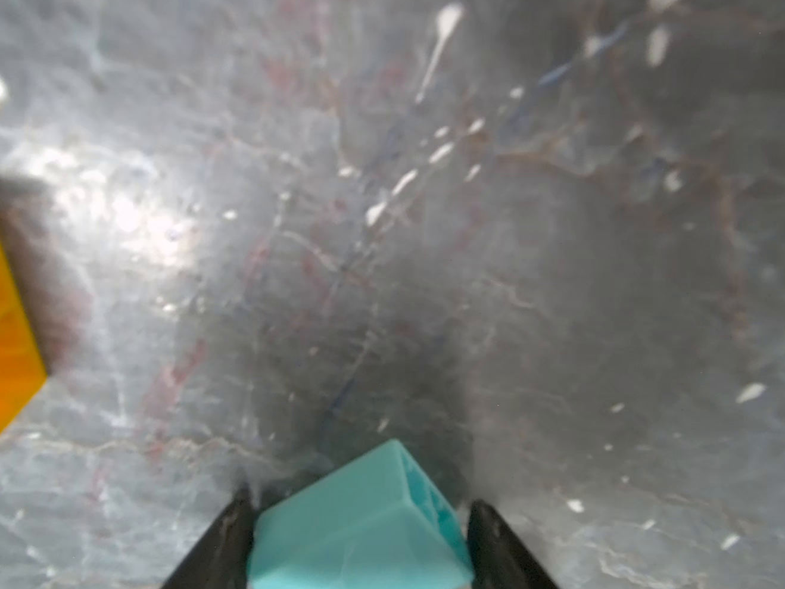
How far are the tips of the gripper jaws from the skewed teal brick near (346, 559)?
1.3 centimetres.
